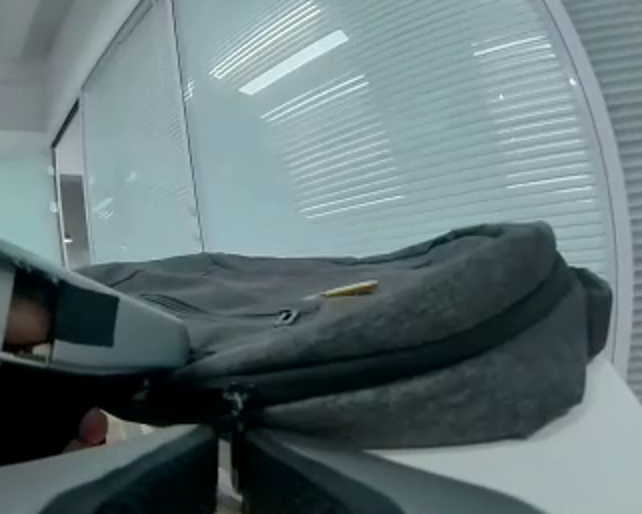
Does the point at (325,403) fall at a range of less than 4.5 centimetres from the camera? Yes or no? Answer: no
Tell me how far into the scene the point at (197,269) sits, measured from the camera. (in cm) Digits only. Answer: 40.2
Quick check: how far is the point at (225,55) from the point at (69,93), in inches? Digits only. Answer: 76.4
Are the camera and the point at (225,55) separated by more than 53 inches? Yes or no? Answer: no
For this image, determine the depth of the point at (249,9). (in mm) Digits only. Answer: 849
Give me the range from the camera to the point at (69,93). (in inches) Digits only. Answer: 67.6
